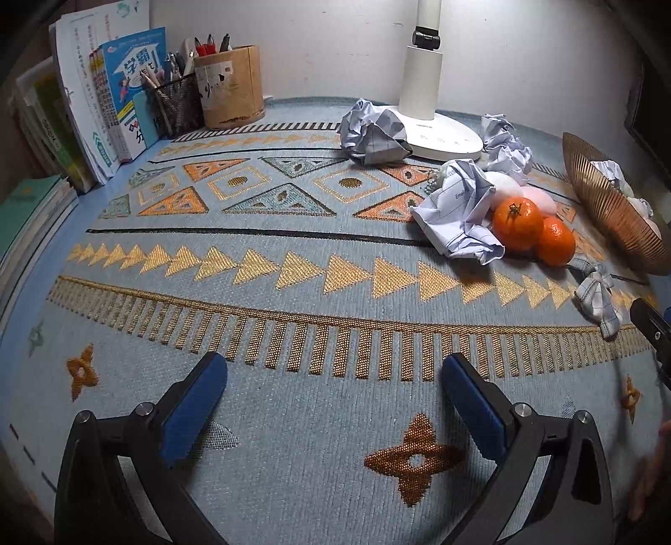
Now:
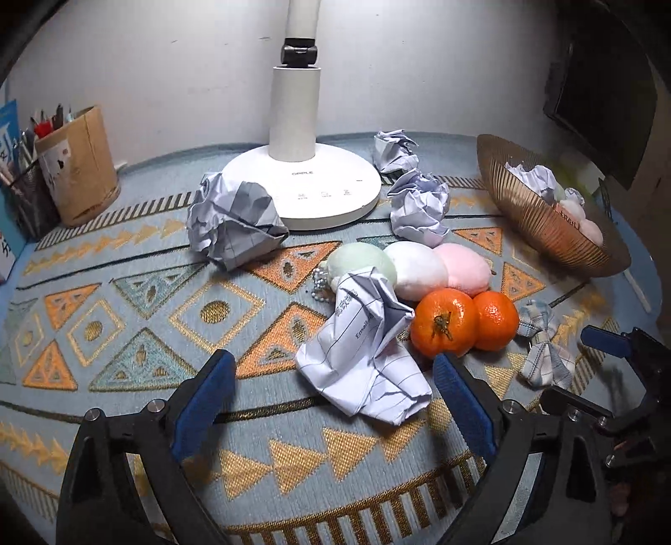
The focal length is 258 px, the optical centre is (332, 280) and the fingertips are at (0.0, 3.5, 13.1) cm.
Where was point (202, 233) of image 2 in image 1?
[349, 137]
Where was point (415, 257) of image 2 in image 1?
[501, 178]
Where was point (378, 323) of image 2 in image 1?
[471, 193]
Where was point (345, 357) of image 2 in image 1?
[446, 208]
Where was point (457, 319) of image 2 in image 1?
[525, 211]
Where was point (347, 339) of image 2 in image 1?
[450, 194]
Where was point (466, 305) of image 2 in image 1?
[534, 209]
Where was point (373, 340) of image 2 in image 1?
[465, 207]
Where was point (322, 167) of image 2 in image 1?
[439, 126]
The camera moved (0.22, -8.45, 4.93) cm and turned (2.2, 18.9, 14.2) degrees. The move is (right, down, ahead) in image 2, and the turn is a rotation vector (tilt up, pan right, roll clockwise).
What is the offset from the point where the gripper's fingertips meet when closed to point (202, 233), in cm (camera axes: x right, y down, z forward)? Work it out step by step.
In image 1: (349, 137)
Lens distortion: too large to triangulate
Depth by eye ≈ 13.4 cm
Right of the camera ≈ -7.5 cm
Down from the camera ≈ -2.7 cm
Offset = (right, down, depth) - fingertips = (-7.5, -2.7, 13.4) - (0.0, 3.5, 13.1) = (-7.5, -6.2, 0.3) cm
Between the fingers? no
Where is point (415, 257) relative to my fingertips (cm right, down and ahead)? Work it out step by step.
In image 1: (501, 178)
Lens distortion: too large to triangulate
Depth by eye ≈ 15.0 cm
Right of the camera ≈ 5.0 cm
Down from the camera ≈ -1.4 cm
Offset = (right, down, depth) - fingertips = (5.0, -1.4, 15.0) - (0.0, 3.5, 13.1) = (5.0, -4.9, 1.9) cm
Between the fingers? no
